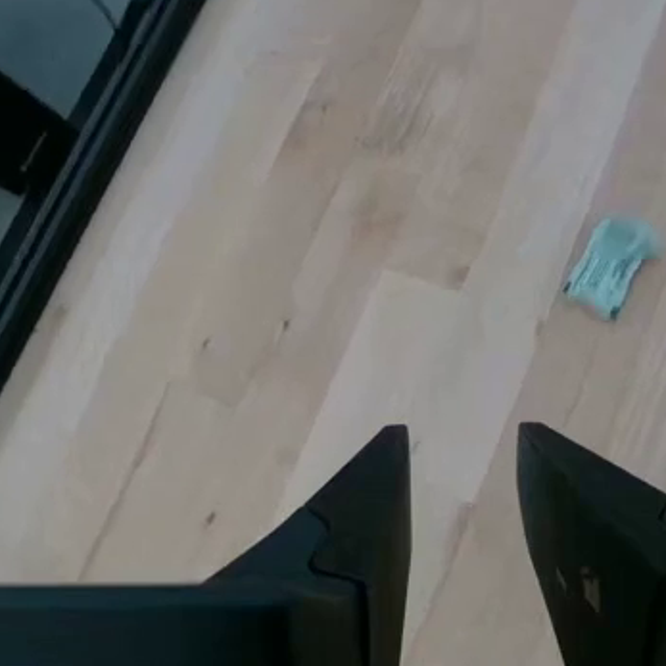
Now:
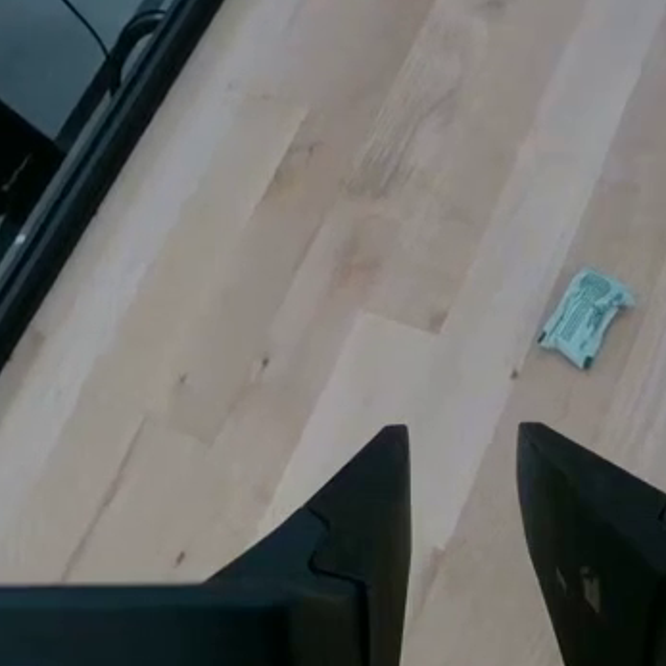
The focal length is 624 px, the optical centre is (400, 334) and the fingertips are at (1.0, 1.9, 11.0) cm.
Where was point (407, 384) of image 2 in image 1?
[430, 343]
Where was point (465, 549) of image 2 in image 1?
[495, 503]
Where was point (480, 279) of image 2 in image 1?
[502, 231]
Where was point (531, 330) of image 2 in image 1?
[556, 280]
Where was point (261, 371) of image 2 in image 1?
[283, 333]
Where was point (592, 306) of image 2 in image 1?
[617, 254]
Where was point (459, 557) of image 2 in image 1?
[490, 510]
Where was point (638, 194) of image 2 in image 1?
[665, 135]
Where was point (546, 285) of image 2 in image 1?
[570, 232]
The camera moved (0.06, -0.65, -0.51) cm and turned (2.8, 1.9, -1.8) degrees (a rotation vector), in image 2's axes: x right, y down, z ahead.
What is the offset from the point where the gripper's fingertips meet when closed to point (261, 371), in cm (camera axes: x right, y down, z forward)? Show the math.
Same point in image 1: (283, 333)
Lens distortion: small
Without the rotation = (283, 333) rotated by (-2.8, -1.9, 1.8) degrees = (261, 360)
Disparity in y = 360 - 371 = -11 px
Pixels from centre = 360 - 334 = 26 px
Depth = (focal length · move down - pixels from centre · move ahead) / disparity = (624 · (-0.65) - 26 · (-0.51)) / (-11) = (-405.6 - (-13.26)) / (-11) = -392.34 / (-11) = 35.7 cm
Right of the camera = (x - centre x) · depth / focal length = (261 - 400) · 35.7 / 624 = -8.0 cm
Down from the camera = (y - centre y) · depth / focal length = (371 - 334) · 35.7 / 624 = 2.1 cm
Offset = (right, down, depth) - fingertips = (-8.0, 2.1, 35.7) - (1.0, 1.9, 11.0) = (-9.0, 0.2, 24.7) cm
Is that point where the fingertips would close? no
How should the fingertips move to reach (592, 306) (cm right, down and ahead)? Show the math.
Same point in image 1: (617, 254)
Lens distortion: small
Without the rotation = (617, 254) rotated by (-2.8, -1.9, 1.8) degrees = (595, 292)
Disparity in y = 292 - 306 = -14 px
Pixels from centre = 292 - 334 = -42 px
Depth = (focal length · move down - pixels from centre · move ahead) / disparity = (624 · (-0.65) - (-42) · (-0.51)) / (-14) = (-405.6 - 21.42) / (-14) = -427.02 / (-14) = 30.5 cm
Right of the camera = (x - centre x) · depth / focal length = (592 - 400) · 30.5 / 624 = 9.4 cm
Down from the camera = (y - centre y) · depth / focal length = (306 - 334) · 30.5 / 624 = -1.4 cm
Offset = (right, down, depth) - fingertips = (9.4, -1.4, 30.5) - (1.0, 1.9, 11.0) = (8.4, -3.3, 19.5) cm
Is that point where the fingertips would close? no
